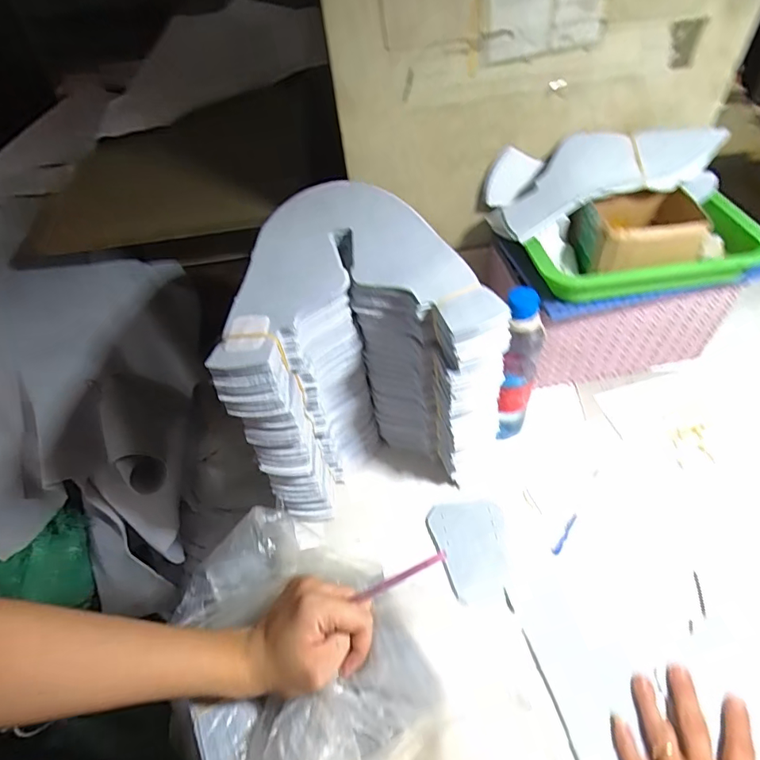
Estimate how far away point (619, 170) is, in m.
0.53
